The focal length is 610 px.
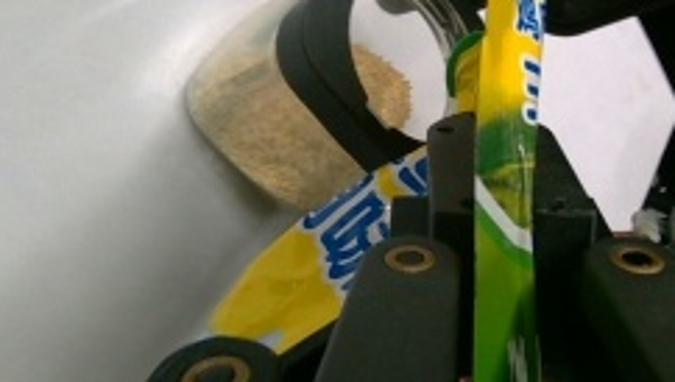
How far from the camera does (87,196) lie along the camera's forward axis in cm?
20.9

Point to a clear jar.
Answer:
(294, 115)

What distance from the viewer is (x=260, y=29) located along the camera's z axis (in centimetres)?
19.7

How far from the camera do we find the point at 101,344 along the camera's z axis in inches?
8.14

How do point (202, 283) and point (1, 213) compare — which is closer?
point (1, 213)

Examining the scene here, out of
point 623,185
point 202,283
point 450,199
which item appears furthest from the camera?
point 623,185

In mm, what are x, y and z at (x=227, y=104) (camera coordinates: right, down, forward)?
(-36, -29, 210)

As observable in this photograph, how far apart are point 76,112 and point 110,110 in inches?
0.41

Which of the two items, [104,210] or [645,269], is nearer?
[645,269]

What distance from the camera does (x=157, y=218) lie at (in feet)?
0.726

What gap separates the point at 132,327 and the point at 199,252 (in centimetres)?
3.3

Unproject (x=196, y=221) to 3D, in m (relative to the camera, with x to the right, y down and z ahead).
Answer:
(-0.050, 0.011, 0.229)

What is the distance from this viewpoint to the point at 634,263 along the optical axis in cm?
7.3

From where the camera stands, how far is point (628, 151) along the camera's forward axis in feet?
1.410

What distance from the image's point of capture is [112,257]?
0.693 ft

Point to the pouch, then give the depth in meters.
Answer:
(503, 283), 0.078 meters

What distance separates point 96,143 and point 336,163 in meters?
0.080

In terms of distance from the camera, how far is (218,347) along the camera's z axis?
0.218ft

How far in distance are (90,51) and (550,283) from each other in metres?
0.183
